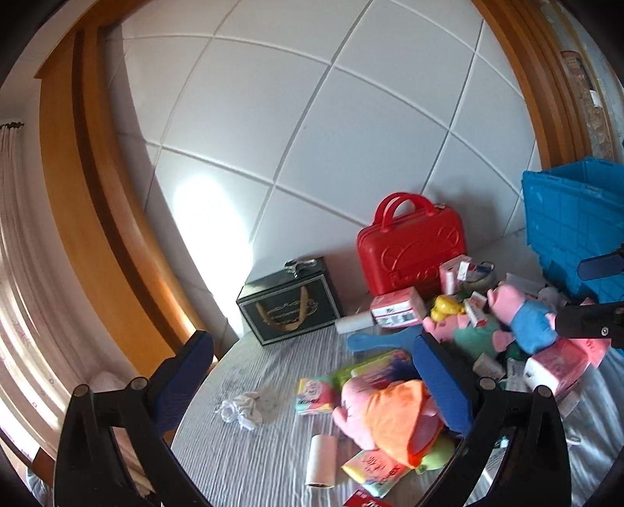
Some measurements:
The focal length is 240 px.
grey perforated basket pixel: Not in frame.
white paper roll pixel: (321, 460)
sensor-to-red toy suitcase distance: 56 centimeters.
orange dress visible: Yes.
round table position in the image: (249, 460)
